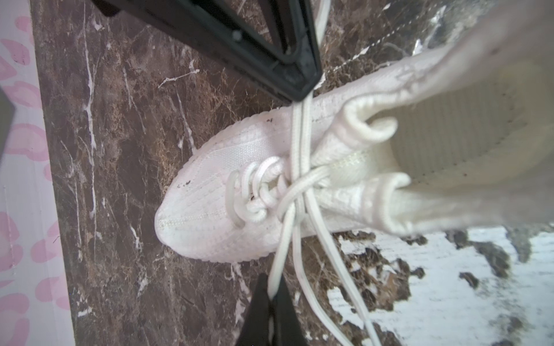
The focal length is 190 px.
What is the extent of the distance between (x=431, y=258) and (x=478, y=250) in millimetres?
22

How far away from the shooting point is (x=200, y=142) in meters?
0.183

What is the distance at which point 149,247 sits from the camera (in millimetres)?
212

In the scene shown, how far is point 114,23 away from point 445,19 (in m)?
0.321

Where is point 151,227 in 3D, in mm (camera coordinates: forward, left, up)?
(210, 127, -55)

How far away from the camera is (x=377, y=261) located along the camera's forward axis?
0.126 meters

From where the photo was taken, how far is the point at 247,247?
4.80 inches

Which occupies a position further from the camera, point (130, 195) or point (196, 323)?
point (130, 195)

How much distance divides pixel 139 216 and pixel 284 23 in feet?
0.761

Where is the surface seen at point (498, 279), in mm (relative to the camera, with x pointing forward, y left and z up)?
(104, -123, -53)

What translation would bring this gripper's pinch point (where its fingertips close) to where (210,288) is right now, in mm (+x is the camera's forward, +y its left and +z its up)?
(86, 54, -49)

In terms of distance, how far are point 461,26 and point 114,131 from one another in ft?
1.055

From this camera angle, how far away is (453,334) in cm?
11.2

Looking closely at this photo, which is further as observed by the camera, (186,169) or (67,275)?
(67,275)

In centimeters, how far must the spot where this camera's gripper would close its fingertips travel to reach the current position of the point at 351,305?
7.7

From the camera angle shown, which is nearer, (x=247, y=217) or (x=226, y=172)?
(x=247, y=217)

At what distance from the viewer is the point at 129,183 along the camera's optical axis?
0.224 m

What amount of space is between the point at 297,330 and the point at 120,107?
0.906 ft

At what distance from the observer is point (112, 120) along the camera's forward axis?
23.5 cm

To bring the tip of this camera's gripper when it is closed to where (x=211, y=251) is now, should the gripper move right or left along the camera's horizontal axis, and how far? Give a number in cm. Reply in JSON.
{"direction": "left", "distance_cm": 3.9}

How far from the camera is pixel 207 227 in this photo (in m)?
0.143

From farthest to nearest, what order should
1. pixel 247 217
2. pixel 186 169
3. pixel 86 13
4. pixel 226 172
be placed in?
pixel 86 13, pixel 186 169, pixel 226 172, pixel 247 217

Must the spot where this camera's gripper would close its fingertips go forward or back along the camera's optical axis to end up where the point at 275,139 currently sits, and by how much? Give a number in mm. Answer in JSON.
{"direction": "forward", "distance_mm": 24}

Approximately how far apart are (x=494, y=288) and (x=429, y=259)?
30 mm

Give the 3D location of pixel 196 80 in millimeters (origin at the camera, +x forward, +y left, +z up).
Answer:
(184, 69, 82)

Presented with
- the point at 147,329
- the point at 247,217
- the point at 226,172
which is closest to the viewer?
the point at 247,217

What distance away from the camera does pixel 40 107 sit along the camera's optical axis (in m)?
0.314
